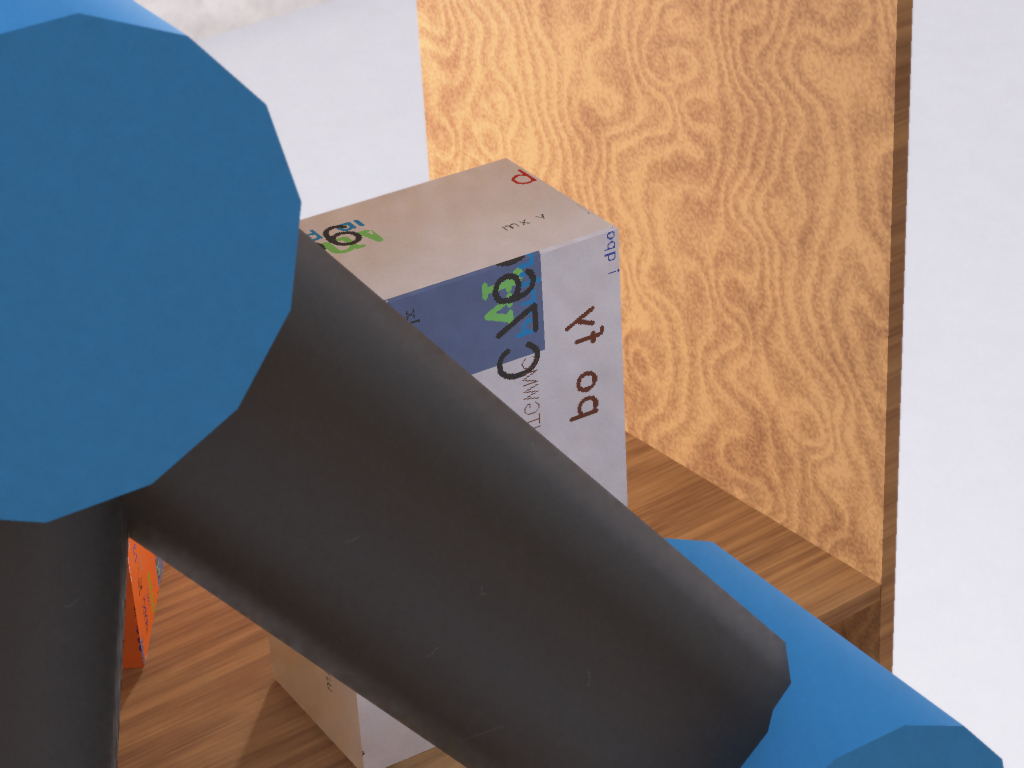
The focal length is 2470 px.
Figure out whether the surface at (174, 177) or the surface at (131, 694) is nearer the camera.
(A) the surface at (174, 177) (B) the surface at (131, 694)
A

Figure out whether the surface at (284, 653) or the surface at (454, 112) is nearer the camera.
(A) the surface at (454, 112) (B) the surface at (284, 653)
B

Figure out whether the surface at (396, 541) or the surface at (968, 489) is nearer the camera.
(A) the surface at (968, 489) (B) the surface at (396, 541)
B

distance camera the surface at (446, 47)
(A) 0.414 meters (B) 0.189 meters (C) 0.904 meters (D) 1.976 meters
C

